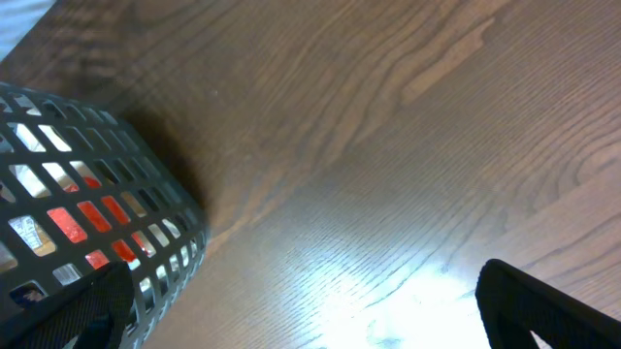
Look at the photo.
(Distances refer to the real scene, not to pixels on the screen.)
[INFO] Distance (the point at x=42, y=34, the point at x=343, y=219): 42 cm
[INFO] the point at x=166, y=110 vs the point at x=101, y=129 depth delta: 6 cm
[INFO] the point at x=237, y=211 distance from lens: 38 cm
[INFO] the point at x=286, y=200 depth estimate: 37 cm
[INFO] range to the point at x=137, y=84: 37 cm
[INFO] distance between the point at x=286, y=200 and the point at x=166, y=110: 18 cm
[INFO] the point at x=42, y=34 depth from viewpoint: 38 cm
